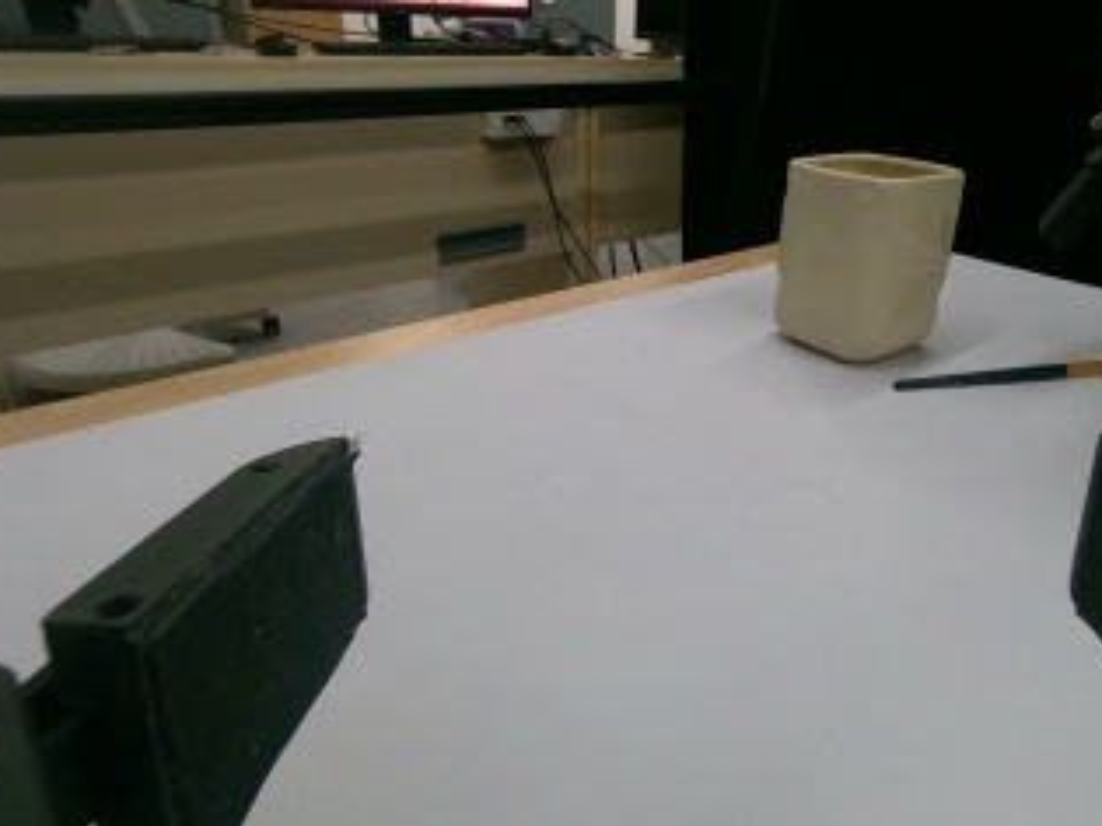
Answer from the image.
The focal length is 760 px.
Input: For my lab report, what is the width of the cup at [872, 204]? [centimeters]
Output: 10.0 cm.
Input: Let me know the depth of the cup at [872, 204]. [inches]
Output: 15.9 in.
